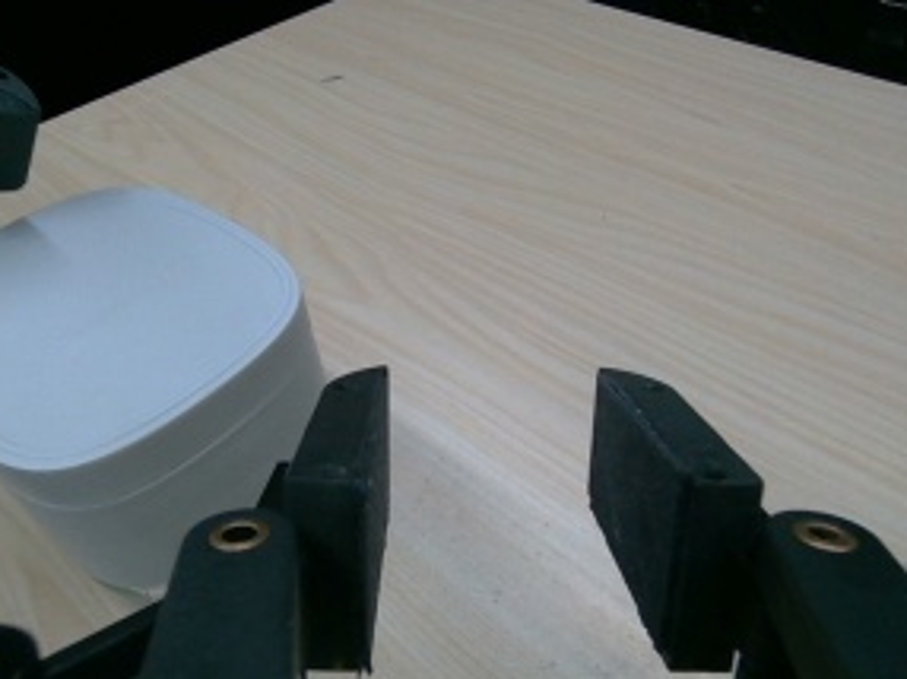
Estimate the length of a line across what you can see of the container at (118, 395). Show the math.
Physical size ≈ 7.3 cm
Edge pixels: (1, 474), (250, 233)
Size in the image = √((250 - 1)² + (474 - 233)²) = 347 px
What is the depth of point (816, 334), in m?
0.290
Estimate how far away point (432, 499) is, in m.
0.246
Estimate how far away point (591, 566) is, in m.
0.226
